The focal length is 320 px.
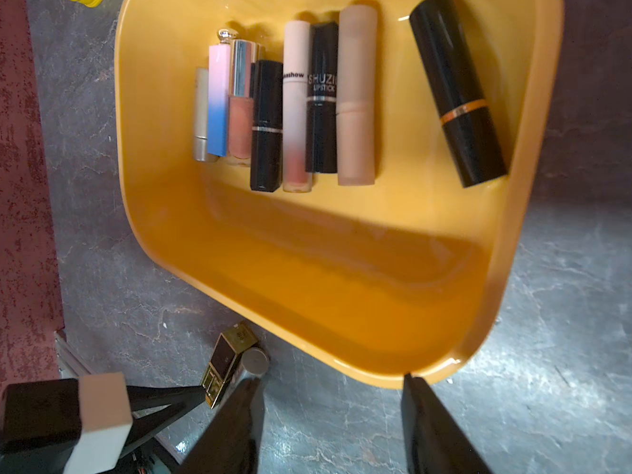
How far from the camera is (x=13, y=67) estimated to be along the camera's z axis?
0.519m

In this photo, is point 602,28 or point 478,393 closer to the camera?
point 602,28

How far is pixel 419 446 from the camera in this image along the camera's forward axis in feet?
0.272

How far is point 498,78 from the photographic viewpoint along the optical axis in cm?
13.5

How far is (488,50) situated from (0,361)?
816mm

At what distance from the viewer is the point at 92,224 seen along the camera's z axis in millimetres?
451

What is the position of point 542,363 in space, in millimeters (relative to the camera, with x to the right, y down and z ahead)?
(109, 56, 152)

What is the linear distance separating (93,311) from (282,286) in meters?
0.444

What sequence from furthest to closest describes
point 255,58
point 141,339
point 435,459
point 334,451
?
point 141,339, point 334,451, point 255,58, point 435,459

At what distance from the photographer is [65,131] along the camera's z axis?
1.498 ft

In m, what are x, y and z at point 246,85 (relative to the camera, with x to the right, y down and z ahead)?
(-0.045, -0.093, 0.205)

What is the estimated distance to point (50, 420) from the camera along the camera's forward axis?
147 millimetres

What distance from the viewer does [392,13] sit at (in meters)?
0.154

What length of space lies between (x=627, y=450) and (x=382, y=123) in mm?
179

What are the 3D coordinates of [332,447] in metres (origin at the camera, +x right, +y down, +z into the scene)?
(0.013, 0.144, 0.246)

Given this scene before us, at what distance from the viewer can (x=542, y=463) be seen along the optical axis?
161 mm

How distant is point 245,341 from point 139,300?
0.201m

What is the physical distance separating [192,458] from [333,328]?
0.096 m

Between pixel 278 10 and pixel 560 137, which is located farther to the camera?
pixel 278 10

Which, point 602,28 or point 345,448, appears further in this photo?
point 345,448

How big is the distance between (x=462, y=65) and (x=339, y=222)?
10.5 centimetres

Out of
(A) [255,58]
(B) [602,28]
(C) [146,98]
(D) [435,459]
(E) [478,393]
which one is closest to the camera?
(D) [435,459]

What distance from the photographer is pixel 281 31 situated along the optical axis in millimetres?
201
